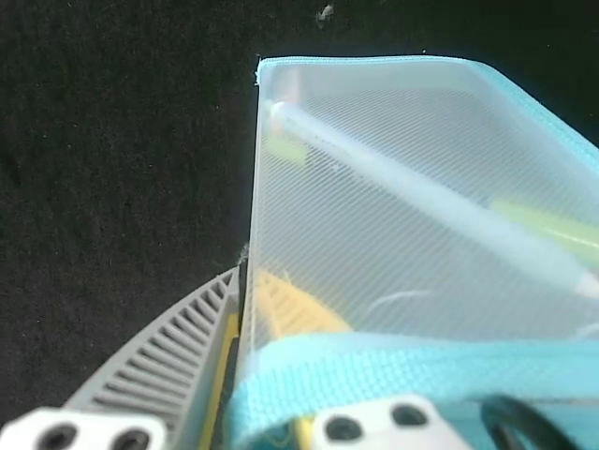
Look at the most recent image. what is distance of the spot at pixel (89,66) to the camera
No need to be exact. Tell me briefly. 24 cm or so.
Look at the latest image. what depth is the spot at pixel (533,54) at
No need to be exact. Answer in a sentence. The camera is 24 cm from the spot at pixel (533,54).
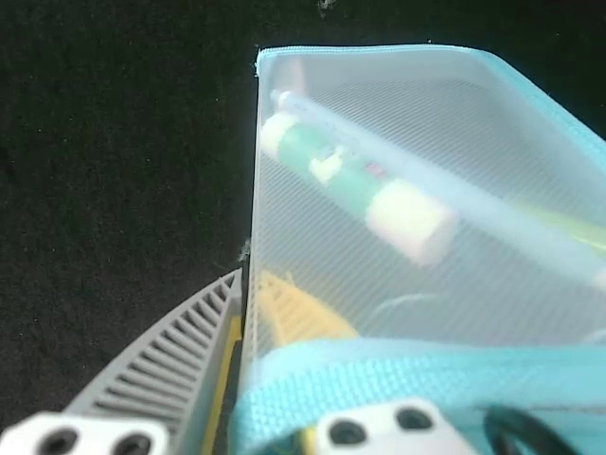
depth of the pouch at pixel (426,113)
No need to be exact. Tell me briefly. Depth: 21 cm.
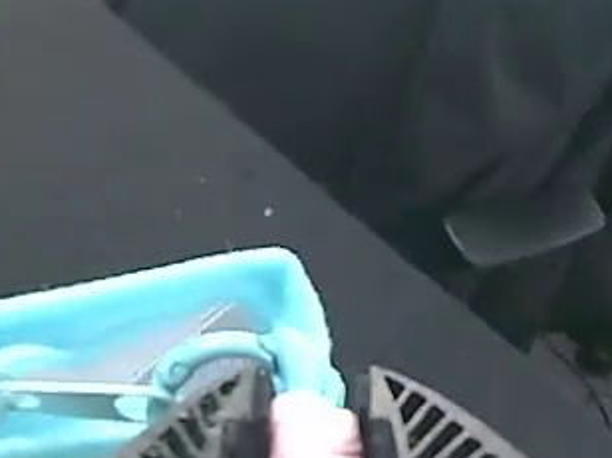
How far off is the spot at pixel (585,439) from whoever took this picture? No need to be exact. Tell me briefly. Estimated at 46 cm.
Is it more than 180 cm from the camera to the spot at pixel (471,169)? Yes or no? no
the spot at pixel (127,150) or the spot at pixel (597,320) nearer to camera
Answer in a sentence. The spot at pixel (127,150) is nearer the lens.
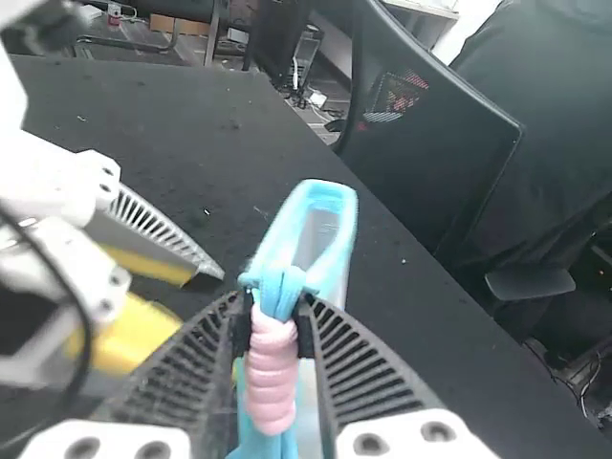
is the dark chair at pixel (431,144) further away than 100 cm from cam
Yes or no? no
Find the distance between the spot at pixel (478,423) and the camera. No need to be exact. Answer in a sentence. The spot at pixel (478,423) sits about 39 cm away.
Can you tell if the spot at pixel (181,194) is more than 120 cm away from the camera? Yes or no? no
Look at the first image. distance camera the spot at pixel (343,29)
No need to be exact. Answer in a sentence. The spot at pixel (343,29) sits about 24 cm away.
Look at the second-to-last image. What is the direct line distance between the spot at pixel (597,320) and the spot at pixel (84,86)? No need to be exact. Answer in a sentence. I get 93 cm.
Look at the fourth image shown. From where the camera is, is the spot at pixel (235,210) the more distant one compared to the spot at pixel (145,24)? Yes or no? no
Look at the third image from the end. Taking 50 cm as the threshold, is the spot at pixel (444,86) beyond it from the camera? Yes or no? no
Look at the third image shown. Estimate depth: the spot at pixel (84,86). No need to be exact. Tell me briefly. Looks like 54 cm.
